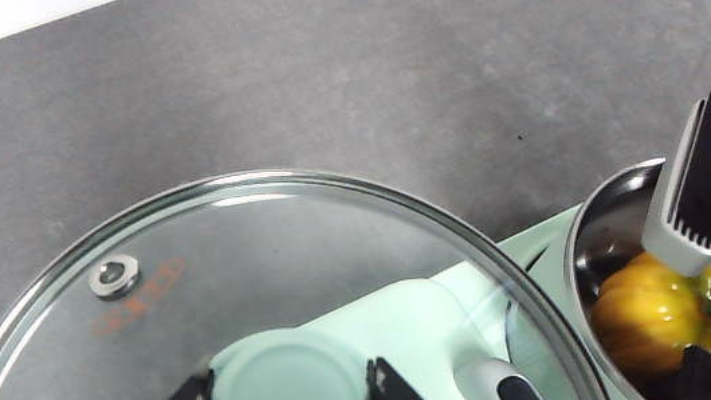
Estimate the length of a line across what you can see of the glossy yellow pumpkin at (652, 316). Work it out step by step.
Physical size ≈ 5.1 cm
Edges: (621, 270), (680, 358)
Size in the image = √((680 - 621)² + (358 - 270)²) = 106 px
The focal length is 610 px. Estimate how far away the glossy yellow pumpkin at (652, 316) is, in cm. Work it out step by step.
Distance from the camera = focal length × physical size / size in the image = 610 × 5.1 / 106 = 29.3 cm
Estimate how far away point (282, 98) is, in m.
0.515
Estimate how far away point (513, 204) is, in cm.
47.2
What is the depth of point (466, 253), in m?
0.174
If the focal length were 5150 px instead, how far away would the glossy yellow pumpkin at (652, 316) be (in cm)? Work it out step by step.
Distance from the camera = focal length × physical size / size in the image = 5150 × 5.1 / 106 = 247.8 cm
